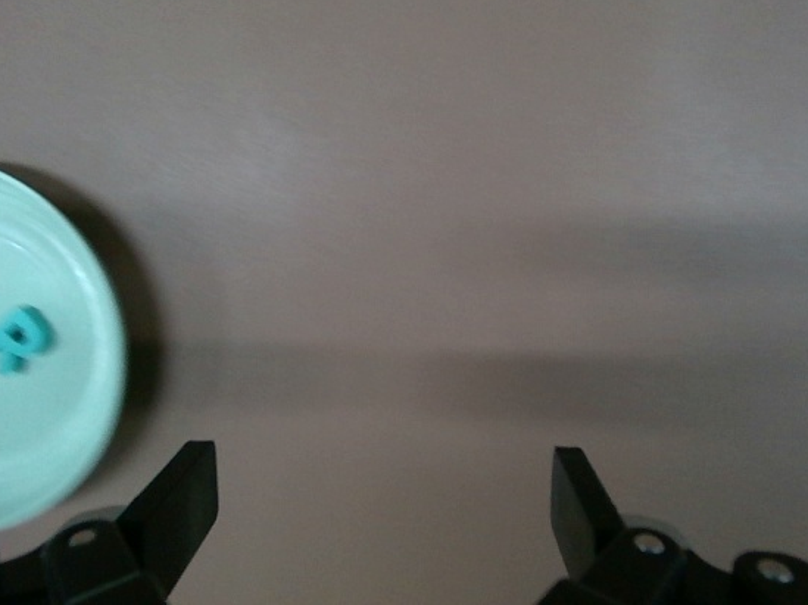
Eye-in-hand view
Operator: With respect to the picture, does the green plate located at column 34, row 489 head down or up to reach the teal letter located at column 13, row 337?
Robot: up
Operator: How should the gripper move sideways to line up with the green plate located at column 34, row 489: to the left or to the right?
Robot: left
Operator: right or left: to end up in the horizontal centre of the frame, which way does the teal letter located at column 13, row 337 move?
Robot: right
